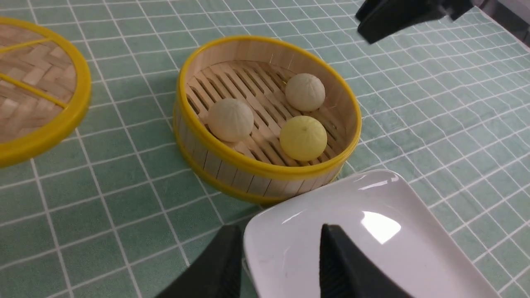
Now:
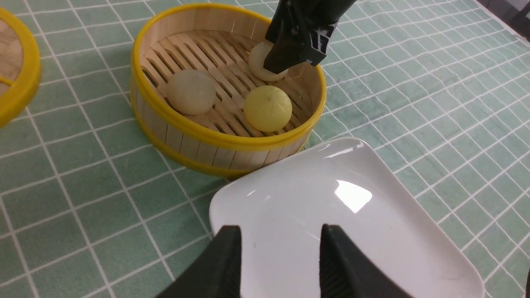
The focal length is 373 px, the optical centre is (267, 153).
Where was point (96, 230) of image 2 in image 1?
[135, 251]
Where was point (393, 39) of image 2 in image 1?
[428, 72]
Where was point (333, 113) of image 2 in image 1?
[366, 144]
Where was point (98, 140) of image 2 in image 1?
[141, 162]
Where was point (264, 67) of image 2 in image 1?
[300, 97]
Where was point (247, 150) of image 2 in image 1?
[282, 178]
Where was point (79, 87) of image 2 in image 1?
[125, 111]
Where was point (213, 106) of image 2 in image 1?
[251, 134]
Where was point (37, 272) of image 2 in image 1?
[78, 288]
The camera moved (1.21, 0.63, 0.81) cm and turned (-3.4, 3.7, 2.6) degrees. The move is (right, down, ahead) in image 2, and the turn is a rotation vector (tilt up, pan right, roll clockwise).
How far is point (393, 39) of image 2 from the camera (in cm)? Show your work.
Match in image 1: (428, 72)
Lens distortion: small
Without the rotation = (428, 72) rotated by (3.4, -3.7, -2.6) degrees = (398, 44)
Parallax in x = 398 - 393 = 5 px, too small to triangulate
Depth ≈ 68.4 cm
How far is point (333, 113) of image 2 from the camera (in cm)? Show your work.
Match in image 1: (366, 144)
Lens distortion: small
Without the rotation = (366, 144) rotated by (3.4, -3.7, -2.6) degrees = (340, 118)
Parallax in x = 340 - 333 = 7 px, too small to triangulate
Depth ≈ 52.2 cm
